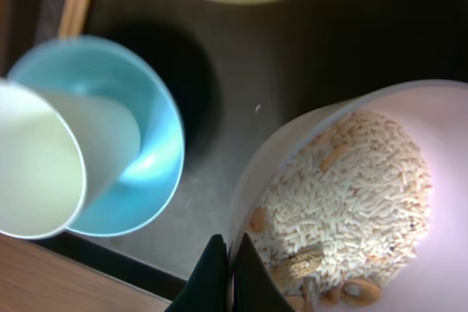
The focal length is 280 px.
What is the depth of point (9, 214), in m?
0.146
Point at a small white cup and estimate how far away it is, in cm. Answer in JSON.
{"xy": [45, 146], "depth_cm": 18.4}
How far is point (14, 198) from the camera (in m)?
0.153
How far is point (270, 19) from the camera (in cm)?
18.3
